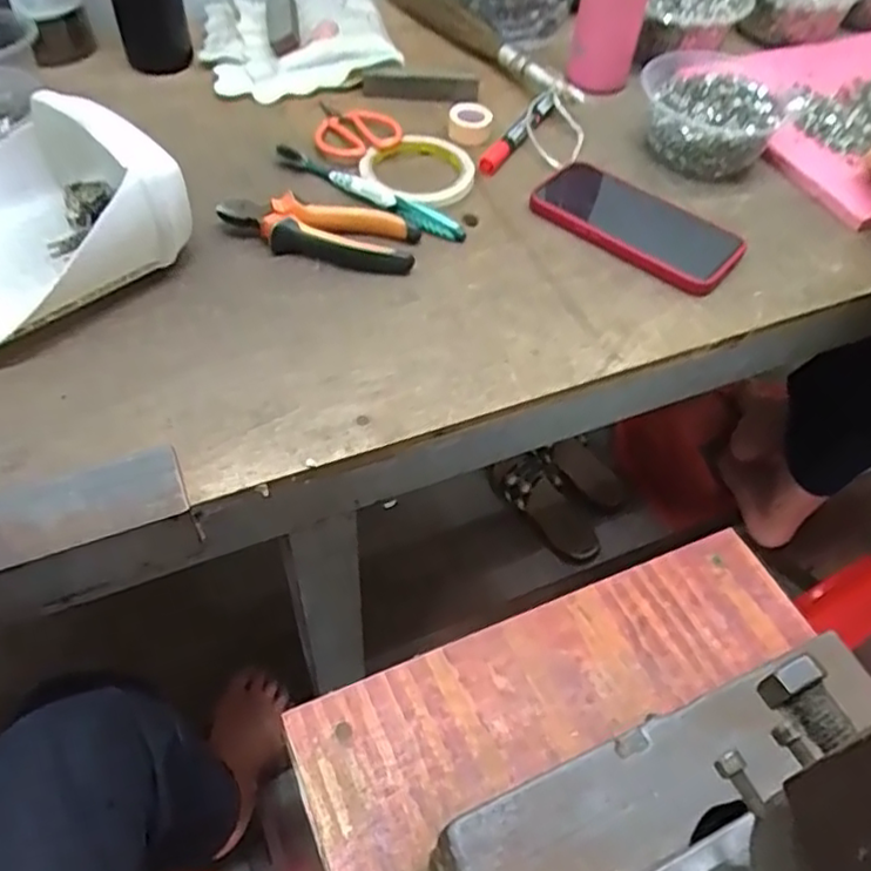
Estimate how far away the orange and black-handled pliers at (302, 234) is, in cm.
56.2
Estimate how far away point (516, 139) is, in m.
0.660
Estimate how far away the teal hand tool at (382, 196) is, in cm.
61.2
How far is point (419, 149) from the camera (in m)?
0.619
